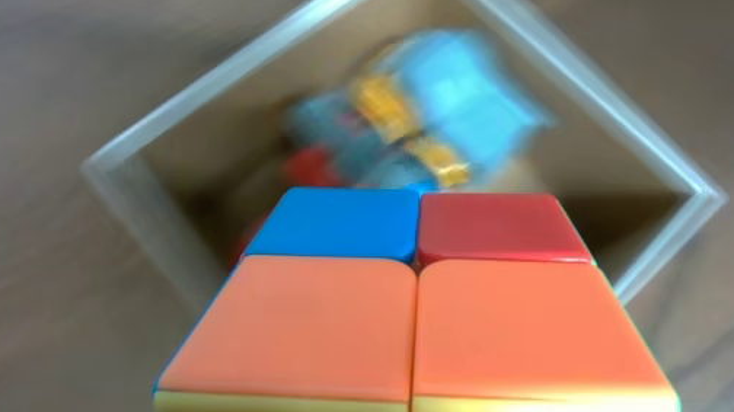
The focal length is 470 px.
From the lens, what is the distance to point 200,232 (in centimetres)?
29.7

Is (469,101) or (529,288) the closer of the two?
(529,288)

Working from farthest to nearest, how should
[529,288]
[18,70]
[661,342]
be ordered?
[18,70], [661,342], [529,288]

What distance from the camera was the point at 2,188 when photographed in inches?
12.16

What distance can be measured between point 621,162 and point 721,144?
75mm

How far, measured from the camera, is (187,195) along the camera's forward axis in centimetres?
30.4

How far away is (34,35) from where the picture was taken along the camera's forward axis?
34.0 centimetres

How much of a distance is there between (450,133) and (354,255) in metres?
0.169

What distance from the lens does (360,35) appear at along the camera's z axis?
0.258 meters

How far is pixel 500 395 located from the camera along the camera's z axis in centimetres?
4.7

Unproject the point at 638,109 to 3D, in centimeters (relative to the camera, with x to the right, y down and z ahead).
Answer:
(18.8, -6.7, 31.2)

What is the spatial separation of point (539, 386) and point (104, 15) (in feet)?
1.273

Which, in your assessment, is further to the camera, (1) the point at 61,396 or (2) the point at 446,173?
(1) the point at 61,396

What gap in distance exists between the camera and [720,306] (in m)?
0.272

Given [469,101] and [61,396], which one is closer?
[469,101]

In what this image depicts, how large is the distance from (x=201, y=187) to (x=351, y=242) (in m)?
0.251

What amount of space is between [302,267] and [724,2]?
1.379ft

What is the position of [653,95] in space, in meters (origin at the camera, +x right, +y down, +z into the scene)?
(0.201, -0.078, 0.315)

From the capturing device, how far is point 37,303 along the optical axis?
0.943 ft

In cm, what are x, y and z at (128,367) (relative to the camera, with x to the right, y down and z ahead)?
(-13.3, 9.1, 27.5)

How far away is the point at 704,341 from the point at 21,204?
424 millimetres

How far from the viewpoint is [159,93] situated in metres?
0.326

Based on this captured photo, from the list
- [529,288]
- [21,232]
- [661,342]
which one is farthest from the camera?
[21,232]
